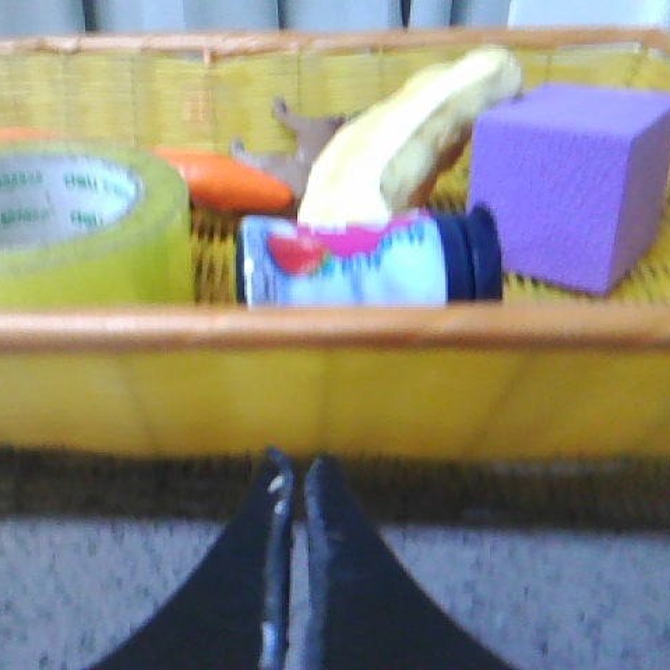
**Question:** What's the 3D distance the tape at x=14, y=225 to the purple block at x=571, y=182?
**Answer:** ~8.3 inches.

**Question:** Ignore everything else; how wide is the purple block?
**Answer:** ~3.2 inches.

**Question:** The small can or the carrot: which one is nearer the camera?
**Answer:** The small can.

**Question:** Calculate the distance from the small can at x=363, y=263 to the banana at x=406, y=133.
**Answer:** ~4.2 inches.

